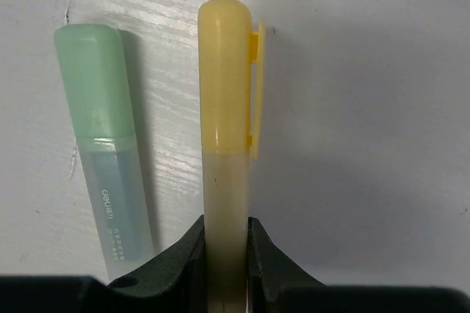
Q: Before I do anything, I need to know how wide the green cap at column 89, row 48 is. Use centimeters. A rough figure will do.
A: From the image, the width of the green cap at column 89, row 48 is estimated at 2 centimeters.
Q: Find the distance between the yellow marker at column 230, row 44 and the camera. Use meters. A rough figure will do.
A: The camera sees the yellow marker at column 230, row 44 at a depth of 0.09 meters.
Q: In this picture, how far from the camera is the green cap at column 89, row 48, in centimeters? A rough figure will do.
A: The green cap at column 89, row 48 lies at roughly 11 centimeters from the camera.
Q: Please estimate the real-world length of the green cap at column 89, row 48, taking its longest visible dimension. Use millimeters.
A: The longest side of the green cap at column 89, row 48 is approximately 40 millimeters.
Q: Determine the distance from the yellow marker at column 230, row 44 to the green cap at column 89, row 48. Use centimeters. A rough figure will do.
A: The real-world distance between the yellow marker at column 230, row 44 and the green cap at column 89, row 48 is approximately 6 centimeters.
